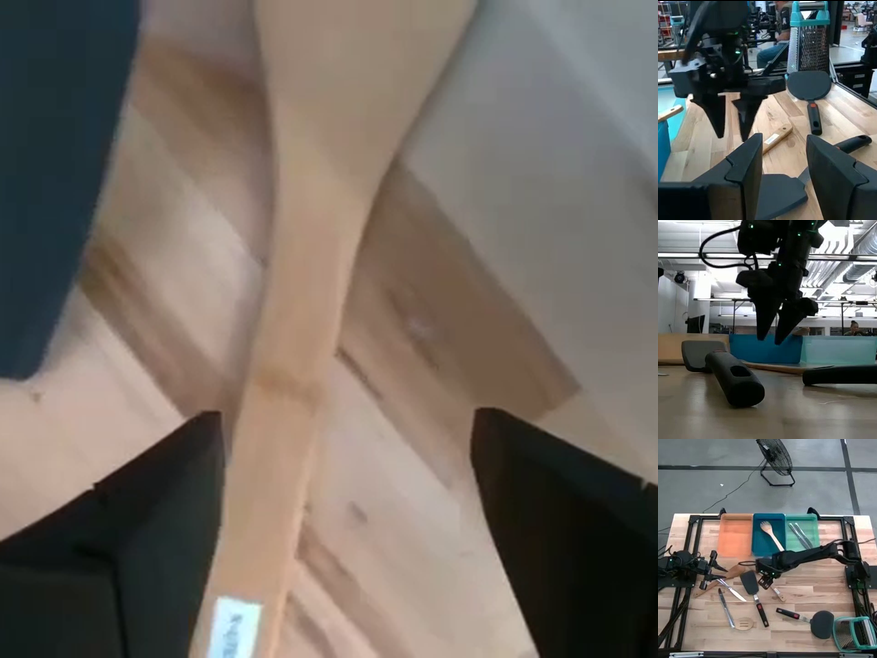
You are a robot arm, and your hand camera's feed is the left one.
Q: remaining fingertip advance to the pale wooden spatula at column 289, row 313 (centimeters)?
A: 5.0 centimeters
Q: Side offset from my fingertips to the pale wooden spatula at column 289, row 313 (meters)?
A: 0.014 meters to the left
